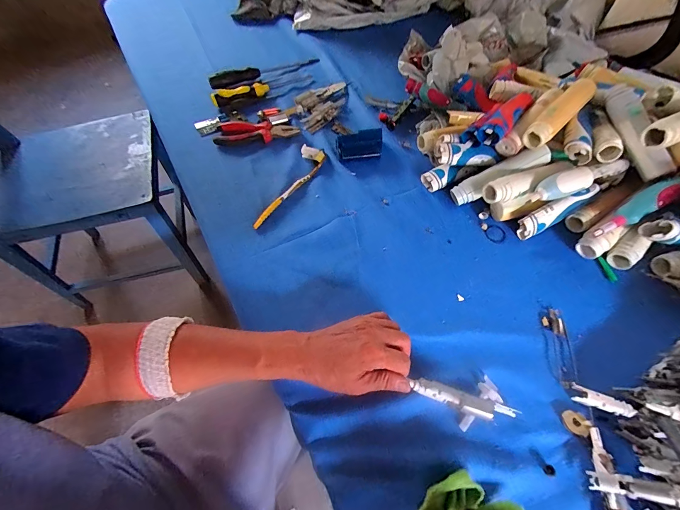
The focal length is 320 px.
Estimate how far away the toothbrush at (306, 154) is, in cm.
52.0
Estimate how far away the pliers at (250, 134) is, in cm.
59.7
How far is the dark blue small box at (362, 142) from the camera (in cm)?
55.4
